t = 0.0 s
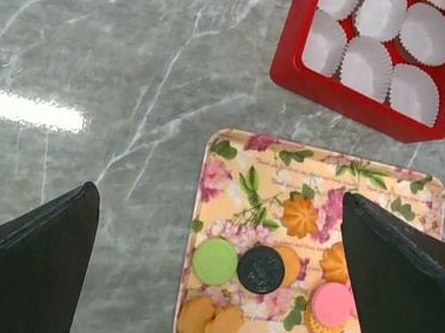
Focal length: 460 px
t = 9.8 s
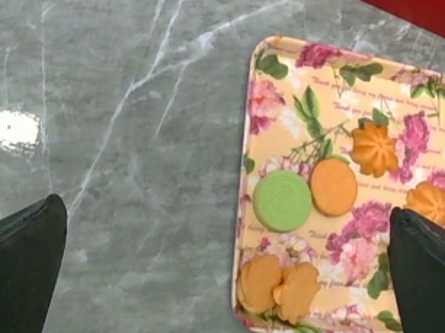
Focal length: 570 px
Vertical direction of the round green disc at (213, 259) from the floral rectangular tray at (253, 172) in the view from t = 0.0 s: down
